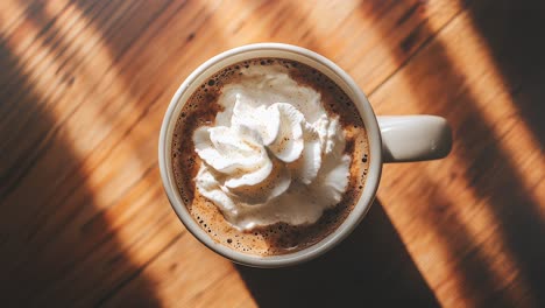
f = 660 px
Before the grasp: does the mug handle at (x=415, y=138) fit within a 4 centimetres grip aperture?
Yes.
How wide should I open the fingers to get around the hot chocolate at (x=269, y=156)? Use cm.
8
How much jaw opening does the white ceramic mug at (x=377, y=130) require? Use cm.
9
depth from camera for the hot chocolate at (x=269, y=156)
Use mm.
265
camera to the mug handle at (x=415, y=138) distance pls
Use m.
0.27
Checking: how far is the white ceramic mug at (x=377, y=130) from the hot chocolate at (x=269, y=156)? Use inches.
2
